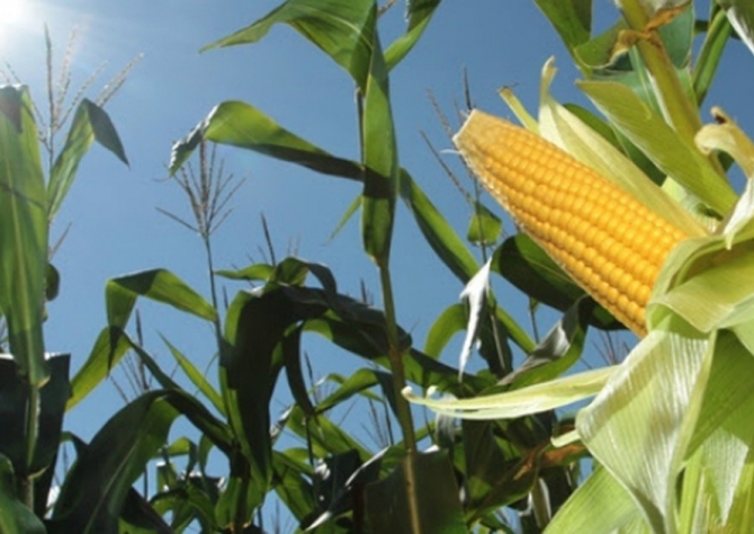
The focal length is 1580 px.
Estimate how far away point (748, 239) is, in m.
1.799
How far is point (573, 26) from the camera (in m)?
2.625
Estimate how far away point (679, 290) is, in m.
1.771
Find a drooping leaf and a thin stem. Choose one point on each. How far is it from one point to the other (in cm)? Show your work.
Drooping leaf: at (377, 159), depth: about 294.1 cm
Thin stem: at (397, 362), depth: about 289.5 cm
Difference across the image: about 37.7 cm
Depth difference = 294.1 - 289.5 = 4.6 cm
Total distance = sqrt(difference across the image^2 + depth difference^2) = sqrt(37.7^2 + 4.6^2) = 38.0 cm
